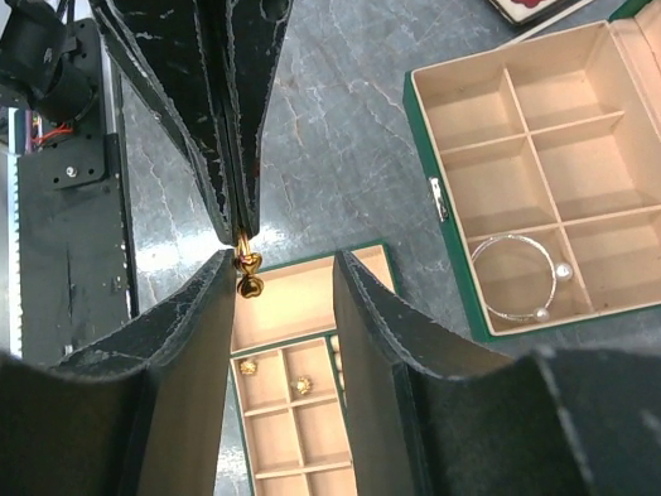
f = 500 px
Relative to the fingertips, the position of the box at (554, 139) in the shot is higher.
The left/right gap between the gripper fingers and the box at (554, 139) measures 233 millimeters right.
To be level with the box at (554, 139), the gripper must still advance 231 millimeters.
